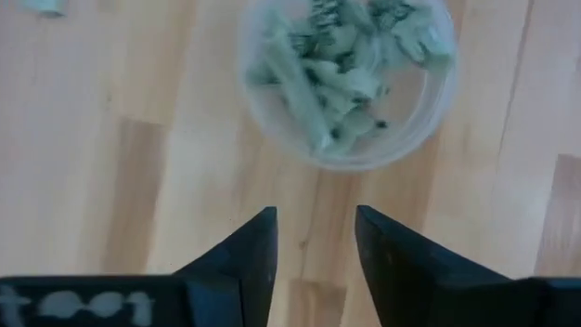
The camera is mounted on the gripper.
Q: Which is farther away in this picture, the spot at pixel [410, 118] or the spot at pixel [487, 112]?
A: The spot at pixel [487, 112]
Q: For the log: distance between the spot at pixel [98, 145] and the spot at pixel [410, 118] (inches)?
A: 7.2 in
Q: Need depth of the spot at pixel [98, 145] from the camera. Answer in inches.
A: 7.3 in
Q: Say how far the spot at pixel [487, 112] is from the spot at pixel [108, 203]. Answer in inches.
A: 10.1 in
Q: Could you estimate how far the spot at pixel [47, 85] is from the camera (inches)?
A: 7.2 in
Q: What depth would a depth sensor at the camera report for the spot at pixel [223, 73] (inches)?
A: 7.5 in
Q: Let me know whether the spot at pixel [142, 242] is farther from the camera than 10 in. (yes/no)
A: No
Q: Can you tell how far the spot at pixel [108, 203] is from the camera (inches)?
A: 7.3 in
